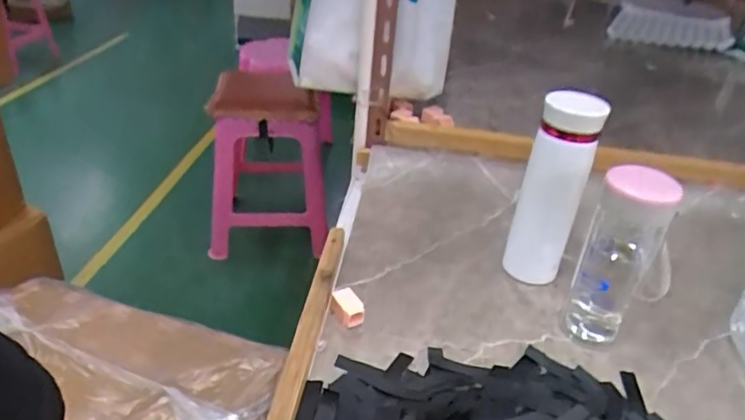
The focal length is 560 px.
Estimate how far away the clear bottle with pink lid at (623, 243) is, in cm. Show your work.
Edges: (648, 166), (591, 342)
Real size ~ 18.5 cm
Size in pixels = sqrt((648 - 591)**2 + (342 - 166)**2) = 185 px
Depth = focal length * real size / size in pixels = 560 * 18.5 / 185 = 56.0 cm
